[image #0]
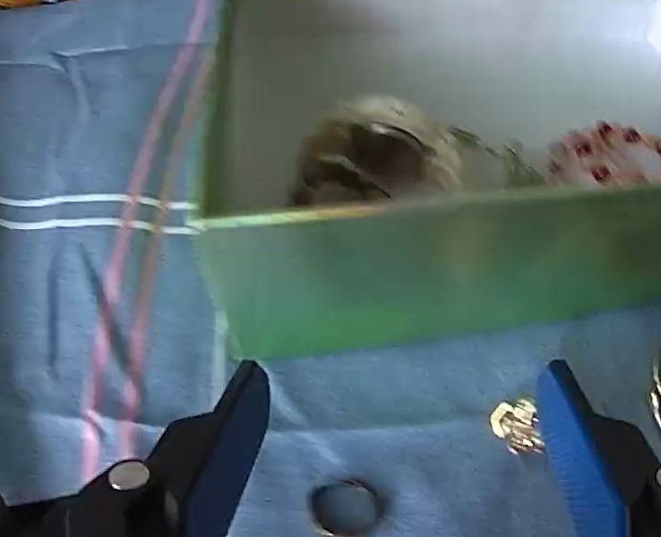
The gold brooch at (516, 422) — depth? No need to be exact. Approx. 17 cm
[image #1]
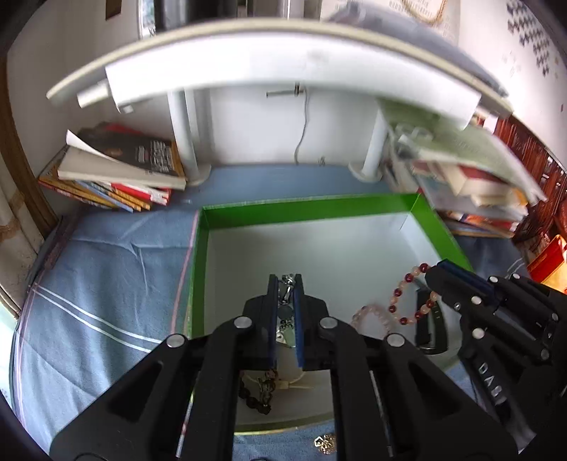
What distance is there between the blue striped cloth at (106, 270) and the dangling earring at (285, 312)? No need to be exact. Approx. 27 cm
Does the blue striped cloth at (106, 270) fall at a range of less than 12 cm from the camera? No
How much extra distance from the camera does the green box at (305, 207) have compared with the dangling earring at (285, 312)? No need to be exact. Approx. 11 cm
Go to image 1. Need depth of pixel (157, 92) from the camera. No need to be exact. Approx. 9 cm
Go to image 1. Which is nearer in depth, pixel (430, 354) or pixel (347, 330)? Pixel (347, 330)
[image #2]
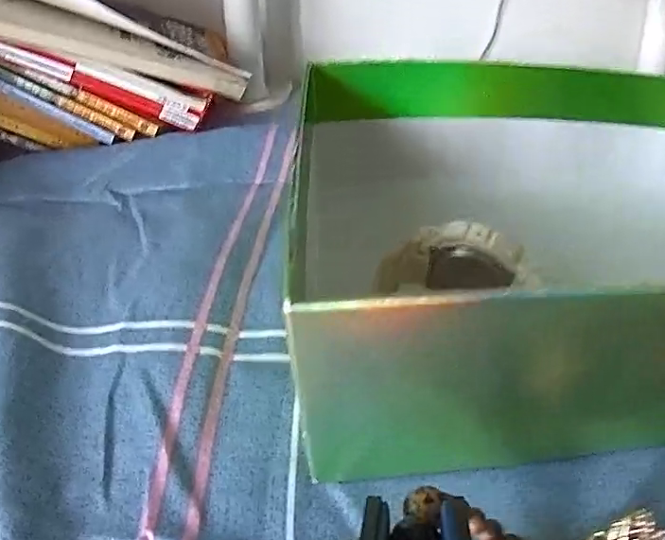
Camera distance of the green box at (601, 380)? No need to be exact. Approx. 15 cm
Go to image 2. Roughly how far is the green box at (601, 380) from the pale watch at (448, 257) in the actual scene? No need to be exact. Approx. 8 cm
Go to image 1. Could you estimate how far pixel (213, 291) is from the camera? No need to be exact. Approx. 22 cm
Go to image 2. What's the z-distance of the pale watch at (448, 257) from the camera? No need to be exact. Approx. 21 cm
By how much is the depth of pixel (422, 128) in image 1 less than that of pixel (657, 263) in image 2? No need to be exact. 7 cm
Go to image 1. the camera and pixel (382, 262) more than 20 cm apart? Yes
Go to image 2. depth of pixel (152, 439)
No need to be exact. Approx. 19 cm
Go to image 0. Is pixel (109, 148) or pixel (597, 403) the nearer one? Pixel (597, 403)
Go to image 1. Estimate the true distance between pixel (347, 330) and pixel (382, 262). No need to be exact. Approx. 22 cm
